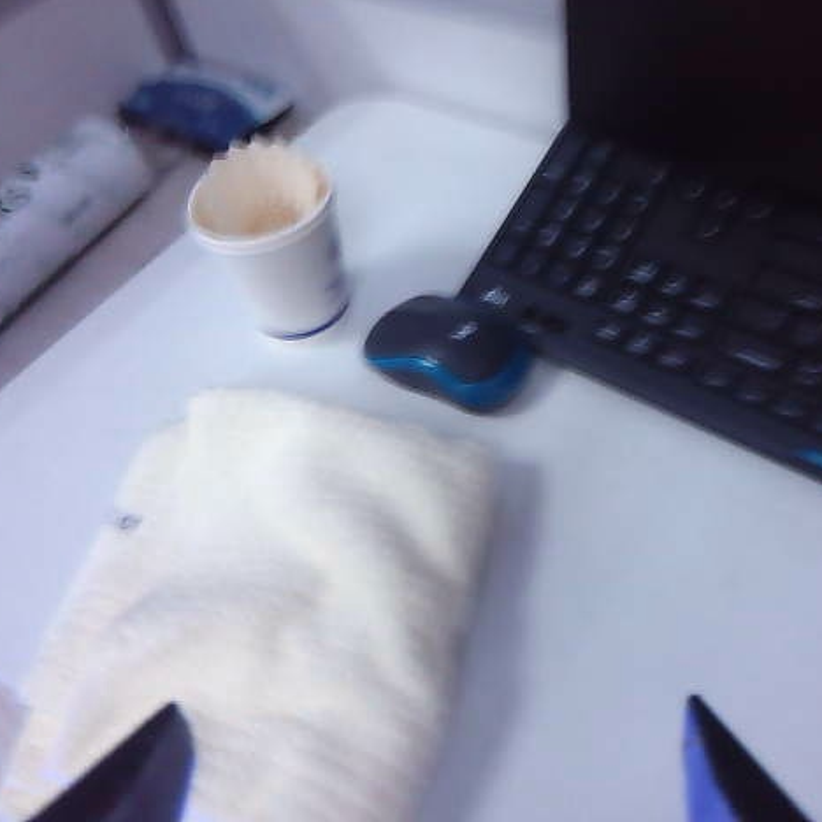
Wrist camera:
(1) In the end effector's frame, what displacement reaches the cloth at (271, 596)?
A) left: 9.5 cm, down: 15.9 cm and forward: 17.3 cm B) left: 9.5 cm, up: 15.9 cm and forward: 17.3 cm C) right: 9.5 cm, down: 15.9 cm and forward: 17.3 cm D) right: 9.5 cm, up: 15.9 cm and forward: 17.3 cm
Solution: A) left: 9.5 cm, down: 15.9 cm and forward: 17.3 cm
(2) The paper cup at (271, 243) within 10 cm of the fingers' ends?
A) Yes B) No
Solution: B) No
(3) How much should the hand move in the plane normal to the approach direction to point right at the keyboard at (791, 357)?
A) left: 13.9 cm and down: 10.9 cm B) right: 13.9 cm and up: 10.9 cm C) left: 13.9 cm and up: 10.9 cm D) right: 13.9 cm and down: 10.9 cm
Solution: D) right: 13.9 cm and down: 10.9 cm
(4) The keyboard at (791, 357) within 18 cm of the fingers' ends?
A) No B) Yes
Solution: A) No
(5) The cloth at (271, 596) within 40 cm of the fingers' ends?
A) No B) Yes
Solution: B) Yes
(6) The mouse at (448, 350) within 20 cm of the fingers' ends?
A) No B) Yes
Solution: A) No
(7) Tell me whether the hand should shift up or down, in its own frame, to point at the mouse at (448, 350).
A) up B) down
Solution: B) down
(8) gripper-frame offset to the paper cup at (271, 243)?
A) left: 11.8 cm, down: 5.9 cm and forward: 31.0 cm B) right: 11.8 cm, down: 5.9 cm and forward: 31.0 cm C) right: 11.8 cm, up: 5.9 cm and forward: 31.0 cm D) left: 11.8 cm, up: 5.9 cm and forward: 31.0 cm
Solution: A) left: 11.8 cm, down: 5.9 cm and forward: 31.0 cm
